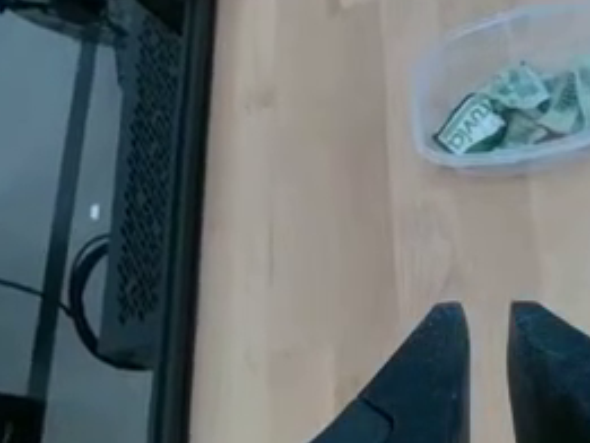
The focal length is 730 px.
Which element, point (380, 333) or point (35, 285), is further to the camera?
point (35, 285)

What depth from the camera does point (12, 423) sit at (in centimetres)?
178.0

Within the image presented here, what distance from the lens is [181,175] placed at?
0.59 meters

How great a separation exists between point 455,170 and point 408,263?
0.07 meters

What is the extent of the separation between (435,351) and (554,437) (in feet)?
0.06

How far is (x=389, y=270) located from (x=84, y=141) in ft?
5.74

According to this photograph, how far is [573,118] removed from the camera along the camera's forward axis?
17.03 inches

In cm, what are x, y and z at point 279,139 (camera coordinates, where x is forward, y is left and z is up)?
(56.7, 1.0, 6.3)

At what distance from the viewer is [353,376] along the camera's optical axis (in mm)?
464

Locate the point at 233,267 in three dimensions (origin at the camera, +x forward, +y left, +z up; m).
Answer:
(0.547, 0.042, -0.033)

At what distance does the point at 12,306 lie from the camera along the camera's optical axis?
2.01 meters

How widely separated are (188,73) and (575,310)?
1.233 ft

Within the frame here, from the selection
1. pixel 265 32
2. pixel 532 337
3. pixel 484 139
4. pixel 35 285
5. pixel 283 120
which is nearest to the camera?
pixel 532 337

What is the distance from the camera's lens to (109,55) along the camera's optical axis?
2.17 meters

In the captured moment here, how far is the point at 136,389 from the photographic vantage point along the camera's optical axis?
168.4 centimetres

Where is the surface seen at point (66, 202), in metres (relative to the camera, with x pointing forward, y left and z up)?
(2.039, 0.586, 0.053)

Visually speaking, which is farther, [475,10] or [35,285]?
[35,285]

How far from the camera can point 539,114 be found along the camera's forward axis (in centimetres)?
44.6

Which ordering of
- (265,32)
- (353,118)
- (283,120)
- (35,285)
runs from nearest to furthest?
(353,118) < (283,120) < (265,32) < (35,285)

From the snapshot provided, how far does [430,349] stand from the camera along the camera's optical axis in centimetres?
8.6

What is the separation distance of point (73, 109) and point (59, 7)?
1.462 feet

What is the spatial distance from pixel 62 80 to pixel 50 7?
50.5 centimetres

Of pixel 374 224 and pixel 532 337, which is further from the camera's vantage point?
pixel 374 224
